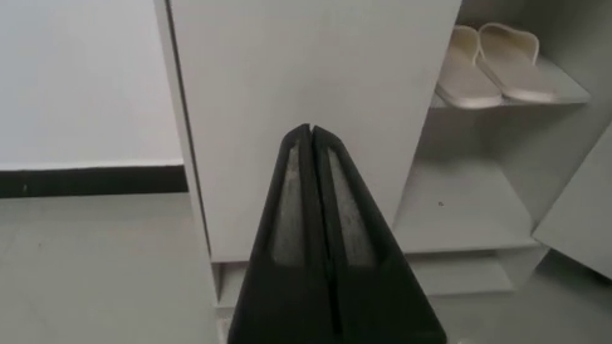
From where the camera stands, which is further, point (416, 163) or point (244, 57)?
point (416, 163)

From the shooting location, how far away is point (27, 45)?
0.674m

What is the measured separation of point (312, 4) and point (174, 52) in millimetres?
140

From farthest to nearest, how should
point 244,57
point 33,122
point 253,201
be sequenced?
point 33,122 → point 253,201 → point 244,57

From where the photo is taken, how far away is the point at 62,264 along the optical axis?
2.600 feet

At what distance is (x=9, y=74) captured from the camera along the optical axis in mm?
706

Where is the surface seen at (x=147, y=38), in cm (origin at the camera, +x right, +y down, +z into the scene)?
(-27.6, -23.3, 69.0)

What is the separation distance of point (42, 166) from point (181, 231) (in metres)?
0.336

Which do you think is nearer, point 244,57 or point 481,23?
point 244,57

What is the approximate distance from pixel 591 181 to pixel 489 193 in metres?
0.191

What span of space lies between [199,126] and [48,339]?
53.3cm

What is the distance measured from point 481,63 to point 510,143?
23.9 cm

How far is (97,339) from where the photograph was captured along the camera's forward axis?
0.703 metres

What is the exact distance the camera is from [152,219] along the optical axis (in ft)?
2.885

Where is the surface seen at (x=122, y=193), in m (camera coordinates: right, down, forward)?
(-0.421, 0.050, 0.919)

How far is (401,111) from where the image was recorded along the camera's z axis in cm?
48.3

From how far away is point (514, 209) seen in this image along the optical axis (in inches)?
30.05

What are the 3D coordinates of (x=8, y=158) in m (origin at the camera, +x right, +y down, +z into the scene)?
(-0.633, -0.028, 0.829)

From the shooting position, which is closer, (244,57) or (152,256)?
(244,57)

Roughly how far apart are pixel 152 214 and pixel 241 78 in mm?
572

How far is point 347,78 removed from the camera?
1.450 feet

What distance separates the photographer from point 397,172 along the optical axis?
21.80 inches

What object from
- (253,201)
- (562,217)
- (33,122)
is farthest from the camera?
(33,122)
